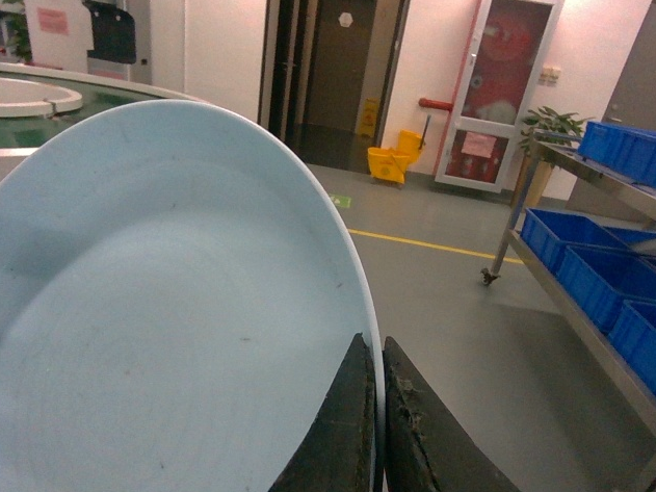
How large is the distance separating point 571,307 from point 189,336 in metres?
1.825

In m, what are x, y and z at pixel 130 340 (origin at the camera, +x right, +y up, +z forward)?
(-0.065, -0.031, 0.137)

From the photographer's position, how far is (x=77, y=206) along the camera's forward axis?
15.3 centimetres

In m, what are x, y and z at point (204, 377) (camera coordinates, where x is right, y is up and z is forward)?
(-0.036, -0.038, 0.122)

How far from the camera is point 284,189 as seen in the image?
0.384 ft

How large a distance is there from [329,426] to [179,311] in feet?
0.260

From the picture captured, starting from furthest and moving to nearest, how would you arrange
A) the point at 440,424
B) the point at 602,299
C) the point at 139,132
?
the point at 602,299, the point at 139,132, the point at 440,424

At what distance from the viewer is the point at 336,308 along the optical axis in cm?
10.3

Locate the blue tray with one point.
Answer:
(587,237)

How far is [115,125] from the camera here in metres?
0.142

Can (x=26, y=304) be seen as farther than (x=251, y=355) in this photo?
Yes

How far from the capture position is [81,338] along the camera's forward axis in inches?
5.66

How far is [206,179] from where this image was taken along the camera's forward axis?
0.138m

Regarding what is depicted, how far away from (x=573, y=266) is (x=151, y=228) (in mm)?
1911

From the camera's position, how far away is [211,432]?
11.3 cm

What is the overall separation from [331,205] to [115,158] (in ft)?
0.293

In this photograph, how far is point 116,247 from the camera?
15.3 cm

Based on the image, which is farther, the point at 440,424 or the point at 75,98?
the point at 75,98
